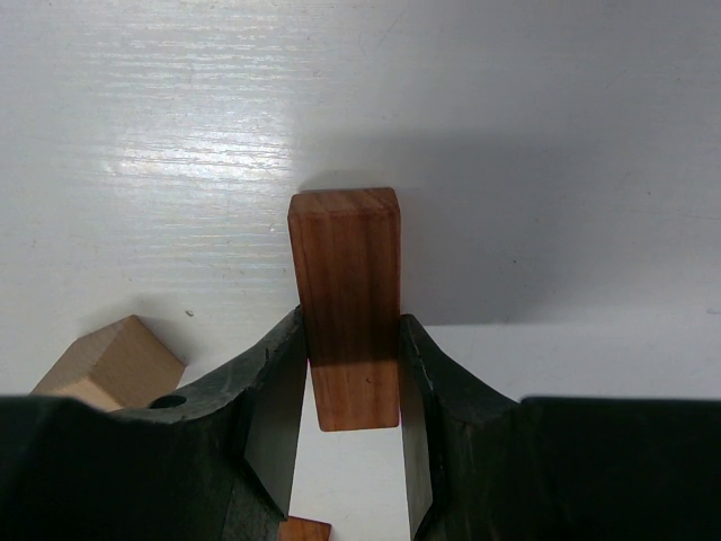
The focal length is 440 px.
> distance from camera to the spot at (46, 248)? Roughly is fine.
Roughly 14 cm
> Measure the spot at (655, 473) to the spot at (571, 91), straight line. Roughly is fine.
Roughly 10 cm
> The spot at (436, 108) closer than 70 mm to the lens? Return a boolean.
False
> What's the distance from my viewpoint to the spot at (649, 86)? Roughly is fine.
Roughly 11 cm
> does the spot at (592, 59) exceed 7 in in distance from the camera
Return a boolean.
False
